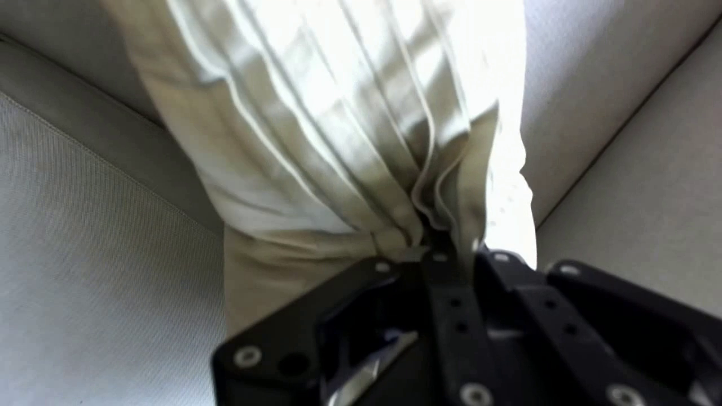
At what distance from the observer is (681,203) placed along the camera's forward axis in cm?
39.8

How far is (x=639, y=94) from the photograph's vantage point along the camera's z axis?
490 millimetres

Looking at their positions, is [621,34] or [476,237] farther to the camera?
[621,34]

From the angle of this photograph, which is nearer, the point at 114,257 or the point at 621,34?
the point at 114,257

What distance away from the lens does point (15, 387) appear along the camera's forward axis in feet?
0.988

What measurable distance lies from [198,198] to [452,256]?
9.92 inches

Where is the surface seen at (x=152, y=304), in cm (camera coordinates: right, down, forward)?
(-16.0, 7.6, 31.3)

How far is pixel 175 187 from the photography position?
320 millimetres

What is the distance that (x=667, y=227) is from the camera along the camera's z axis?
395 millimetres

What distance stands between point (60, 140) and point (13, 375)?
0.174m

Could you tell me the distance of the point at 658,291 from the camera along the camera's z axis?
0.373 m

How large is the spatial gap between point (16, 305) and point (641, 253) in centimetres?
52.2

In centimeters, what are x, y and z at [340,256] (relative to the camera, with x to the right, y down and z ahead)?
(-0.9, 2.0, 15.7)

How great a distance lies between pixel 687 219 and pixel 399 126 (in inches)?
14.76

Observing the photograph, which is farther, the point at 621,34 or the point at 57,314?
the point at 621,34

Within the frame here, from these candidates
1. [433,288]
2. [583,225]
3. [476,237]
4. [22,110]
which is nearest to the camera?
[433,288]

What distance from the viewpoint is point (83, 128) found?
30.3 centimetres

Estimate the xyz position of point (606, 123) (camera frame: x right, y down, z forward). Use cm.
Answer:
(28.7, -9.5, 49.1)

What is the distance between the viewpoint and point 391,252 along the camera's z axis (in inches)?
5.94

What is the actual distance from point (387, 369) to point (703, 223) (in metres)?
0.419

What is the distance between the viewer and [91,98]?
0.332 metres

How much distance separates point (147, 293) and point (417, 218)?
0.248 metres

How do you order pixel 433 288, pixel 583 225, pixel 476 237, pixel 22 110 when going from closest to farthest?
1. pixel 433 288
2. pixel 476 237
3. pixel 22 110
4. pixel 583 225
